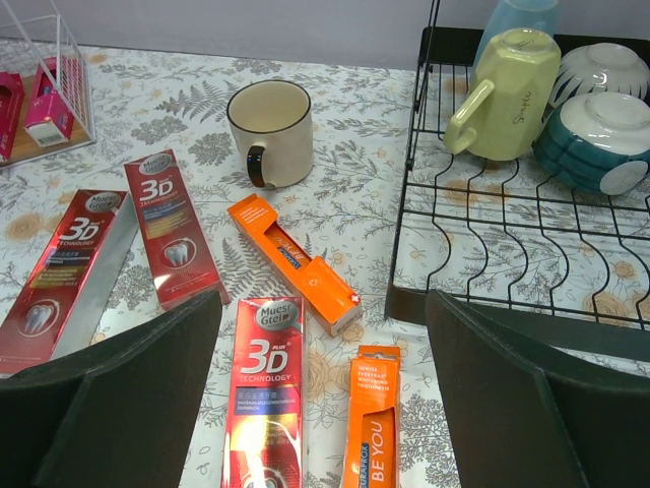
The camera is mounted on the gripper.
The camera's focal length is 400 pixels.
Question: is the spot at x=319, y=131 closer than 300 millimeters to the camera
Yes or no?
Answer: no

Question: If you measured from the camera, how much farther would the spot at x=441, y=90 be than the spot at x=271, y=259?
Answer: Close to 170 millimeters.

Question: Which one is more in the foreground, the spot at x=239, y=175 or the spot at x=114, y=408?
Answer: The spot at x=114, y=408 is closer to the camera.

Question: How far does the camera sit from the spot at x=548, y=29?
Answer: It's about 434 millimeters away.

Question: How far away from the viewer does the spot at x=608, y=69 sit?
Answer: I'd say 445 millimeters.

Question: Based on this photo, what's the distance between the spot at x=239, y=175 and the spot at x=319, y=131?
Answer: I'd say 122 millimeters.

